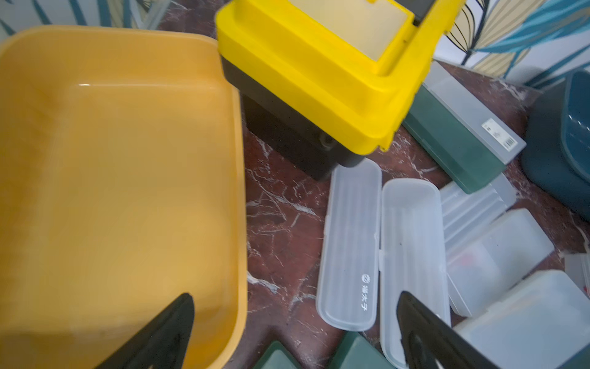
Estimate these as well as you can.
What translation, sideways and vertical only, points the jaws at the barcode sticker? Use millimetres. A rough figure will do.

Approximately 336mm right and 10mm up.

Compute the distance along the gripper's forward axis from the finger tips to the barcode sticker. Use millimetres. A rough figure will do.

Roughly 294mm.

